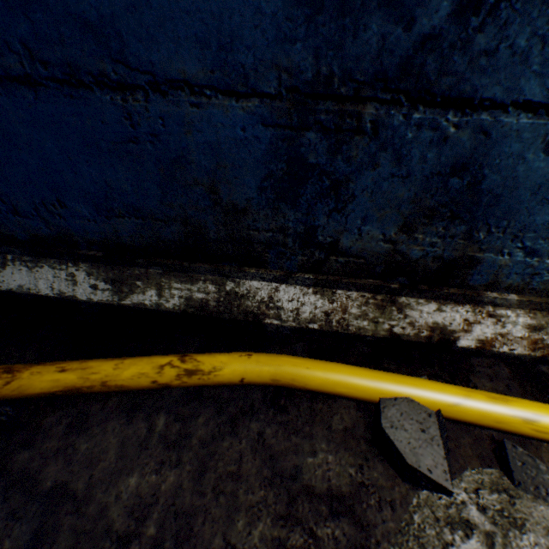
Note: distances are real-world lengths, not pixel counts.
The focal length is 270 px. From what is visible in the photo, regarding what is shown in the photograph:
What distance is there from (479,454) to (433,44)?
32.8 inches

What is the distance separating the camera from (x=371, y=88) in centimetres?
54

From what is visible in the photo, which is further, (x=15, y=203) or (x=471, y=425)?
(x=15, y=203)

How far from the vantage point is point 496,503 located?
51cm

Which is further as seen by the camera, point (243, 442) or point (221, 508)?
point (243, 442)

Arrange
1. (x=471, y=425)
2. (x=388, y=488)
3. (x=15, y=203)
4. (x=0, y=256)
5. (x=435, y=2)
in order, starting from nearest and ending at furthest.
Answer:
(x=435, y=2)
(x=388, y=488)
(x=471, y=425)
(x=15, y=203)
(x=0, y=256)

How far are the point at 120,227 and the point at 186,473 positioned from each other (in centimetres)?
68

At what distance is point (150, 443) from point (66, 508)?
0.16 metres

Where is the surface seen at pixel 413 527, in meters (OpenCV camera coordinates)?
(0.25, 0.46, 0.50)

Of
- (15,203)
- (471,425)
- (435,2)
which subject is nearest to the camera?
(435,2)

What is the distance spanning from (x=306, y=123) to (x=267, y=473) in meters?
0.74

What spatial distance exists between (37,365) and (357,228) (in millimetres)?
882

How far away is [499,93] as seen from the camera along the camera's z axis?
0.52 m

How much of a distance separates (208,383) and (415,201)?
680 millimetres

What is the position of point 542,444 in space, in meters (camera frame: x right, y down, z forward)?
(0.61, 0.39, 0.62)

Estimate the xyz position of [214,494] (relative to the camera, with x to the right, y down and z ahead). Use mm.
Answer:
(-118, 429, 535)

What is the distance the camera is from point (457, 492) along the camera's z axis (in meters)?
0.54

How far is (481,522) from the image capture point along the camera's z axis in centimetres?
48

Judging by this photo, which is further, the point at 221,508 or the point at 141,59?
the point at 141,59

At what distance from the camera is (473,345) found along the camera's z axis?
791 mm

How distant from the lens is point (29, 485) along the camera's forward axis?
54cm

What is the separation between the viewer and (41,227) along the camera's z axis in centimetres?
88

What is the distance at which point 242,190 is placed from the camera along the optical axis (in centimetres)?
71
